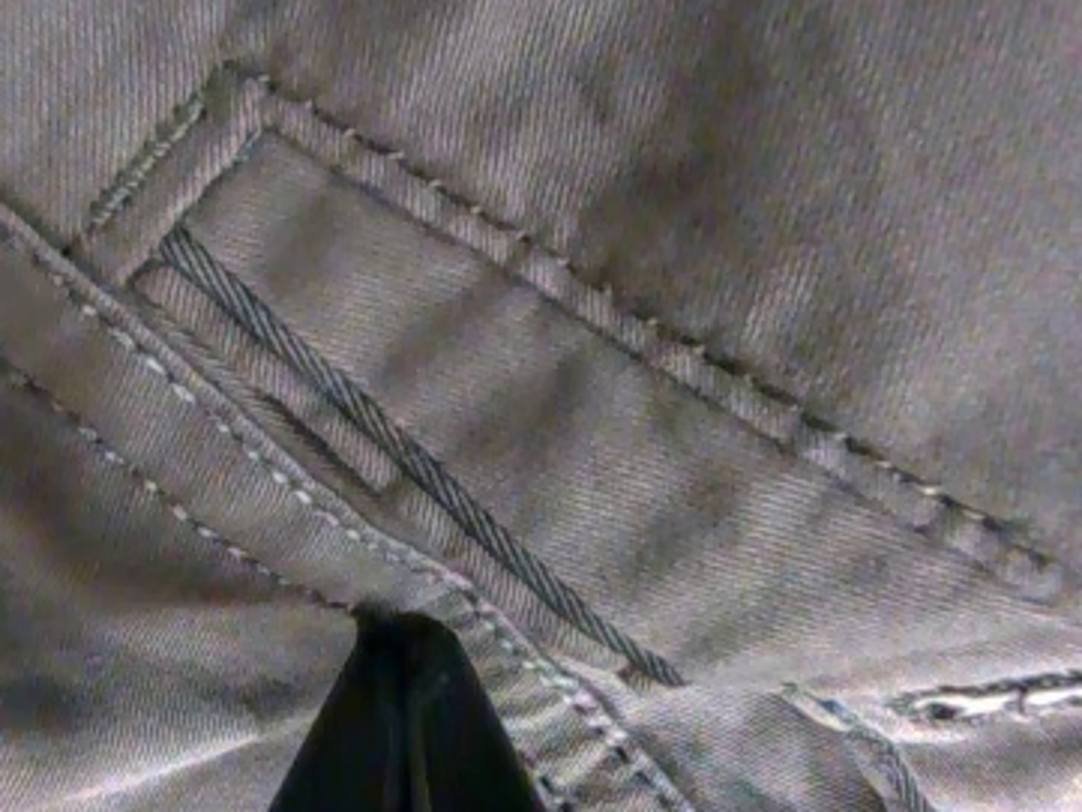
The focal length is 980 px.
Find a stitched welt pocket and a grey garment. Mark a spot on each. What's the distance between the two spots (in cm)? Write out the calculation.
Stitched welt pocket: at (451, 379), depth ≈ 8.1 cm
Grey garment: at (750, 142), depth ≈ 7.3 cm
Offset across the image ≈ 2.9 cm
Depth offset = 8.1 - 7.3 = 0.8 cm
Total distance = sqrt(offset across the image^2 + depth offset^2) = sqrt(2.9^2 + 0.8^2) = 3.0 cm
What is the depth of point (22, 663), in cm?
9.3
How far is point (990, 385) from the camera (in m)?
0.076
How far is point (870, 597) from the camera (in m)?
0.081
